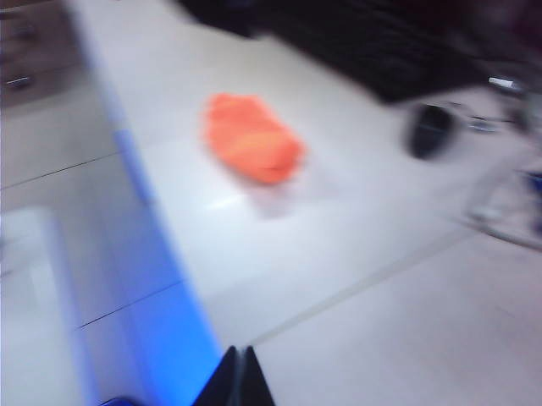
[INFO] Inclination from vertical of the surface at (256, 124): 73 deg
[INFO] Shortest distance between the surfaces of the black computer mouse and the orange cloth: 6 inches
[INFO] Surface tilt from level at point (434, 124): 8 deg
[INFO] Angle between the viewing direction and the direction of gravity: 35 deg
